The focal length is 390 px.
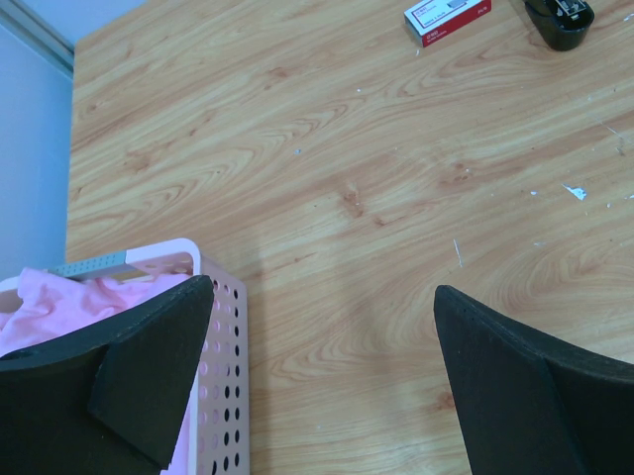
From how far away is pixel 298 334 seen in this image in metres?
0.309

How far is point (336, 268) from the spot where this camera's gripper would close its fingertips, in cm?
16.9

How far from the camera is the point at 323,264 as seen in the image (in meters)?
0.322

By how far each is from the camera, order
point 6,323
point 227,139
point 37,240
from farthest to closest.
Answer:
point 37,240
point 227,139
point 6,323

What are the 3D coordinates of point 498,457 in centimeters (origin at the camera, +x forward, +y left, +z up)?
(9.2, -4.2, -5.2)

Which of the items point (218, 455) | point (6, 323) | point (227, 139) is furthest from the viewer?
point (227, 139)

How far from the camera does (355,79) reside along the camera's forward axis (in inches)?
14.81

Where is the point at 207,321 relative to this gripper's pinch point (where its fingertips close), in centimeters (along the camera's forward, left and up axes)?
(-0.4, 4.3, -1.2)

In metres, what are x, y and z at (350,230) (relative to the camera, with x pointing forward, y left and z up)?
(0.325, -0.023, 0.009)

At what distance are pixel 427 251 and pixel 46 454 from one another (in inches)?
10.47

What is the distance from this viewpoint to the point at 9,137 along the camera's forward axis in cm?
45.3

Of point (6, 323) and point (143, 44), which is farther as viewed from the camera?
point (143, 44)

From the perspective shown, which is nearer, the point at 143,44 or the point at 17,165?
the point at 17,165

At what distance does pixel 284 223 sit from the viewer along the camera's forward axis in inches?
13.71

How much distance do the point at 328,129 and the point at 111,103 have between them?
313mm

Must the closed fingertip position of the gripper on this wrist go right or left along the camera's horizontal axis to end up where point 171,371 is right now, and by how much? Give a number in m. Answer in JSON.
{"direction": "left", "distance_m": 0.044}

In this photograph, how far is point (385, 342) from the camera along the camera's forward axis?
0.286 metres

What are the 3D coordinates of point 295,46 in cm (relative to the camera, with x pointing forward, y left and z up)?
(41.8, 3.0, 21.2)

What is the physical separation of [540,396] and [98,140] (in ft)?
1.764

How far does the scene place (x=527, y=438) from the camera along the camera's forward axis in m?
0.079

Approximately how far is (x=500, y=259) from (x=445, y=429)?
0.406 feet

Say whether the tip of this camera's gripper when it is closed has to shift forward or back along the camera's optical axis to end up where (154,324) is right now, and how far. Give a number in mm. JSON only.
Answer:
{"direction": "back", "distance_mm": 48}

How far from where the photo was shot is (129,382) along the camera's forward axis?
8.9 centimetres

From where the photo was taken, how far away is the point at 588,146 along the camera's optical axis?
0.931 feet

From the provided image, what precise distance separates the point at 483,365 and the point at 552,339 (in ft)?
0.061

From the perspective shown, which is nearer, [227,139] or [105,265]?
[105,265]

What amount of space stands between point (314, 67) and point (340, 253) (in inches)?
8.14
